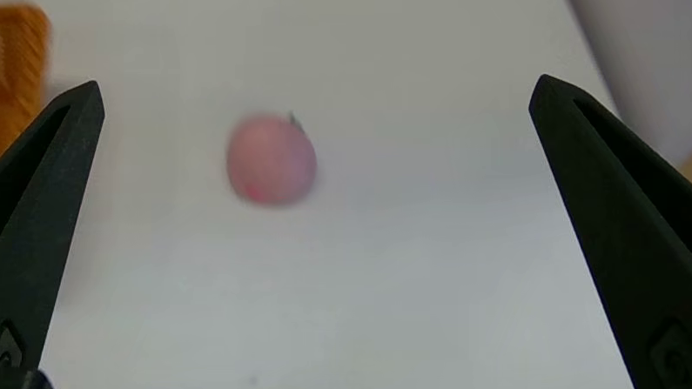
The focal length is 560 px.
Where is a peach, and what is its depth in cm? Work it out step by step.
Position in the image: (272, 160)
Opposite edges: (272, 114), (272, 207)
Size in the image = 207 - 114 = 93 px
Actual size ≈ 6.6 cm
Depth = focal length × actual size / size in the image = 560 × 6.6 / 93 = 39.7 cm
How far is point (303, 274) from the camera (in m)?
0.377
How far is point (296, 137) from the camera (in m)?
0.393
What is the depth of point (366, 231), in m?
0.393
